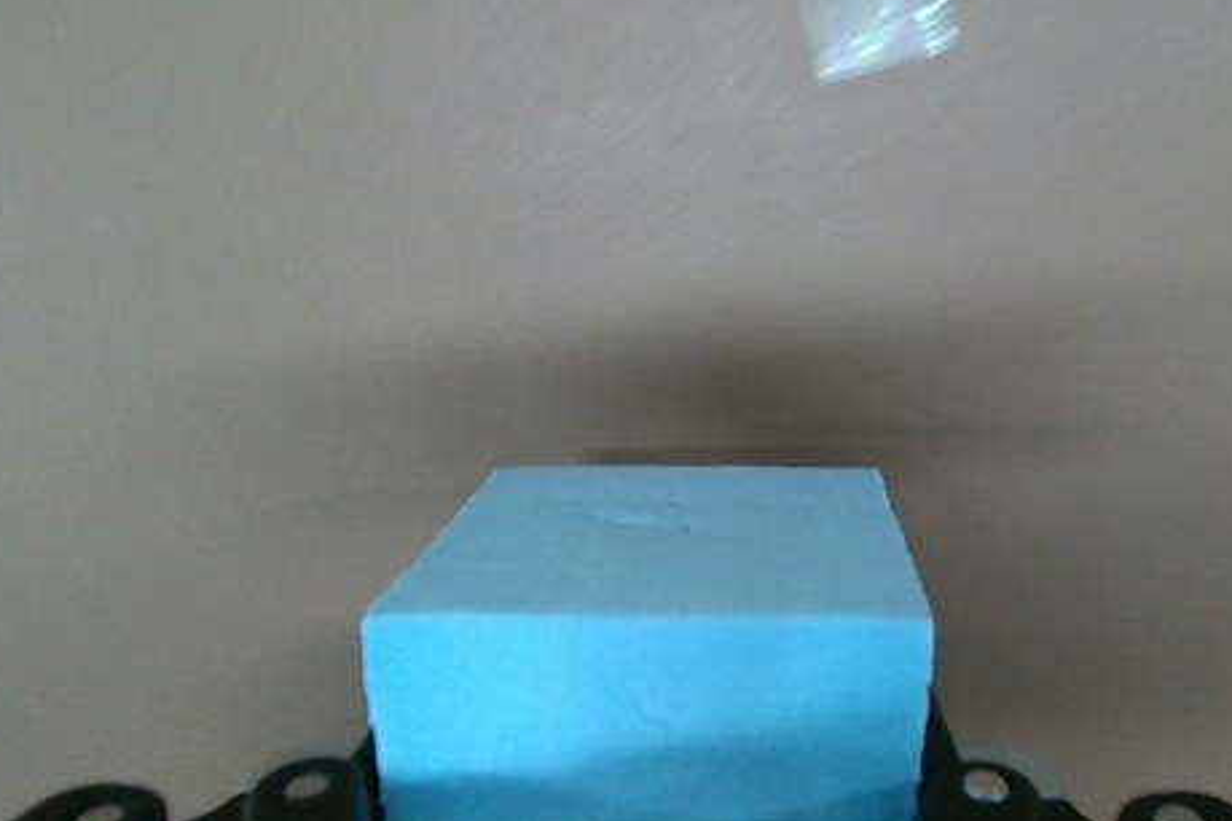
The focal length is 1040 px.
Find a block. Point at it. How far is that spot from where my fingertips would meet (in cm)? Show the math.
Where the fingertips would meet: at (675, 683), depth ≈ 16.4 cm
Block: at (645, 680), depth ≈ 11.3 cm
Forward = object depth - fingertip depth = 11.3 - 16.4 = -5.1 cm
Right of the fingertips ≈ 0.0 cm
Down from the fingertips ≈ -2.0 cm
Total distance = √(forward² + right² + down²) = √((-5.1)² + 0.0² + (-2.0)²) = 5.5 cm
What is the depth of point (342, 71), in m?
0.190
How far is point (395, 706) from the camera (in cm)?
11.1
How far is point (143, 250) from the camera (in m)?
0.194
